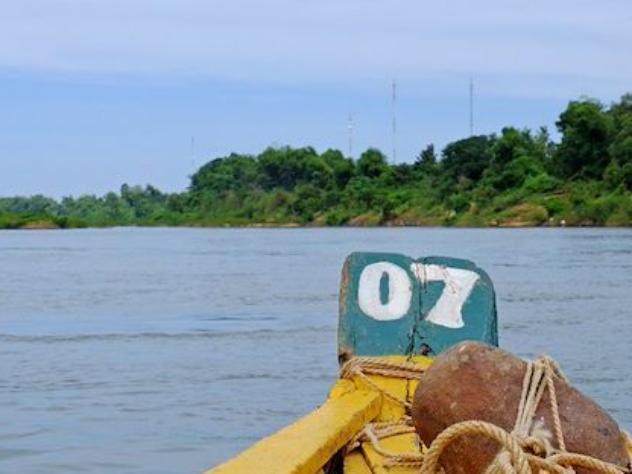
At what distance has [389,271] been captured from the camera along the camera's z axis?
4.72m

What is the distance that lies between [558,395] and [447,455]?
35 cm

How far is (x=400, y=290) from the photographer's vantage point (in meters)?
4.67

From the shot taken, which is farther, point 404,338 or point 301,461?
point 404,338

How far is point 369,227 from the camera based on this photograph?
76125 mm

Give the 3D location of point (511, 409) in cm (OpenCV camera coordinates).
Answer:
(53, 47, 272)

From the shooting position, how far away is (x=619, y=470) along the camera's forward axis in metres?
2.48

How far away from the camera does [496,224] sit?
67.9m

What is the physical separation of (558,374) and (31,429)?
5.35m

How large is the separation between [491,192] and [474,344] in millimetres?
69252

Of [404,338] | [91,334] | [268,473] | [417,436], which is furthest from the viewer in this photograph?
[91,334]

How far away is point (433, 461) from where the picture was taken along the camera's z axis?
222cm

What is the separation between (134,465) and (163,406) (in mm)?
2017

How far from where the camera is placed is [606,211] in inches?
2382

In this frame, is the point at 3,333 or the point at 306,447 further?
the point at 3,333

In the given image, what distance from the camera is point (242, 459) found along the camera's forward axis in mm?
2700

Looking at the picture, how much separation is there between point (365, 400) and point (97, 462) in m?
3.14

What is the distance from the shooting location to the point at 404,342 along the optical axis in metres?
4.53

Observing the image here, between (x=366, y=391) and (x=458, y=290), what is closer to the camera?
(x=366, y=391)

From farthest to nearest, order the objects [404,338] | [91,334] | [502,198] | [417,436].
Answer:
[502,198], [91,334], [404,338], [417,436]

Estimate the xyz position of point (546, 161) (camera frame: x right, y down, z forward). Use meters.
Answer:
(16.73, -5.50, 73.48)

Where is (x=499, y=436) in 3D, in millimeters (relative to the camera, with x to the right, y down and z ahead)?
(381, 417, 2097)

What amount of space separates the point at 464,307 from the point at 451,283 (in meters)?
0.13
